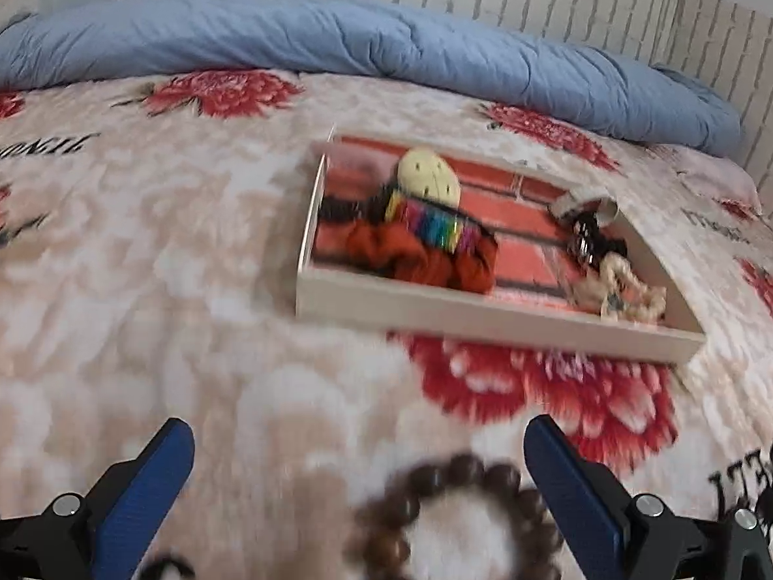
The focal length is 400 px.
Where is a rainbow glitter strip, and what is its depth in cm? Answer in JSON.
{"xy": [441, 229], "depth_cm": 23.0}
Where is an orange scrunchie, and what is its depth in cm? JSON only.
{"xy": [383, 247], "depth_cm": 22.6}
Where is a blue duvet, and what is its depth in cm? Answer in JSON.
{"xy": [141, 35], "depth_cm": 54.4}
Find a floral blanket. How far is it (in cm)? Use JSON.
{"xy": [72, 268], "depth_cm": 23.1}
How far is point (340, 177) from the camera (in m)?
0.353
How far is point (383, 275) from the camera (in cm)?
26.5
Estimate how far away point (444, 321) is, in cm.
22.9
